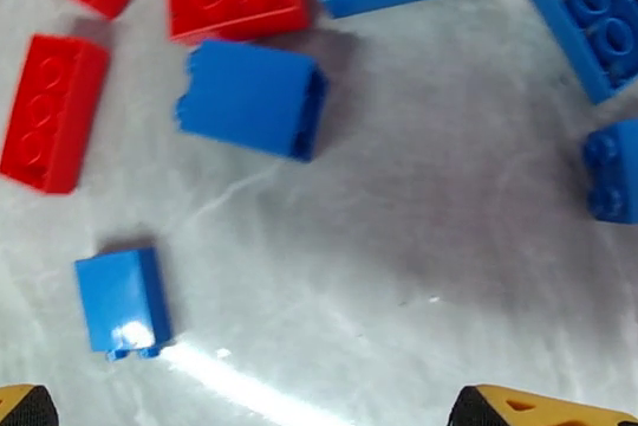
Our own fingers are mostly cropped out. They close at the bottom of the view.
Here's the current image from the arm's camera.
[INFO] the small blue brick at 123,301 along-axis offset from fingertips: 82 millimeters
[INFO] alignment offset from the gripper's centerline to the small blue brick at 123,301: 50 millimeters to the left / 42 millimeters down
